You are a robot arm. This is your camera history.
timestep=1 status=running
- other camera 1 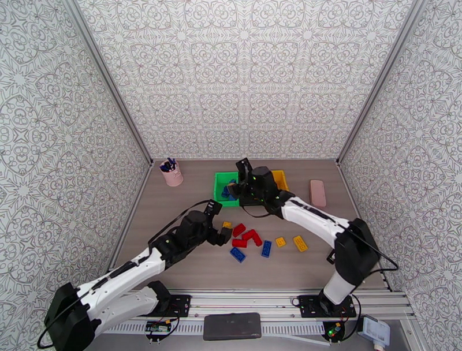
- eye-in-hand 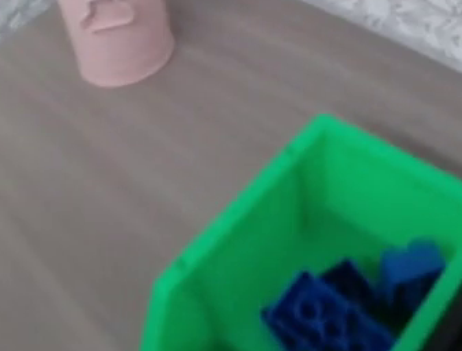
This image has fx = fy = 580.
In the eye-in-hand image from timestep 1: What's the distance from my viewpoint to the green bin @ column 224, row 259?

30 cm

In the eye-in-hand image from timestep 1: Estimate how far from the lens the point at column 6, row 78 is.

53 cm

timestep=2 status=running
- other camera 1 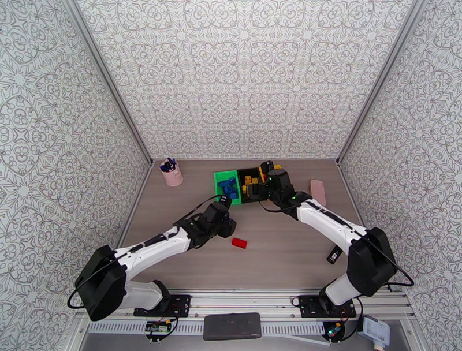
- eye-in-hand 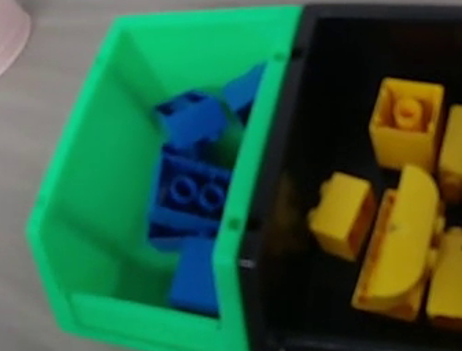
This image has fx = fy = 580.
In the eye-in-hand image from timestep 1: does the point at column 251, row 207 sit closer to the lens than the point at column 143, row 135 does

yes

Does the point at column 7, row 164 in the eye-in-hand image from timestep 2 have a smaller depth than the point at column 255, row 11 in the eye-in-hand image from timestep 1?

yes

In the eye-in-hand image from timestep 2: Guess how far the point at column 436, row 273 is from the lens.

24 cm

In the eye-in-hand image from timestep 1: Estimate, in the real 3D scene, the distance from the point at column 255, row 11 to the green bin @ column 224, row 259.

31 cm

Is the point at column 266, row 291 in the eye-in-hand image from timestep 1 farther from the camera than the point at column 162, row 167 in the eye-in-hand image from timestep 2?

yes

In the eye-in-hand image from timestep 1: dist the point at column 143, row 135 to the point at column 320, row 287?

22 cm

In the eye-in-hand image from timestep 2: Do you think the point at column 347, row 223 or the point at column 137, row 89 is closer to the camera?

the point at column 347, row 223

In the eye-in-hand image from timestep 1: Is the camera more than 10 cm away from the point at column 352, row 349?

yes

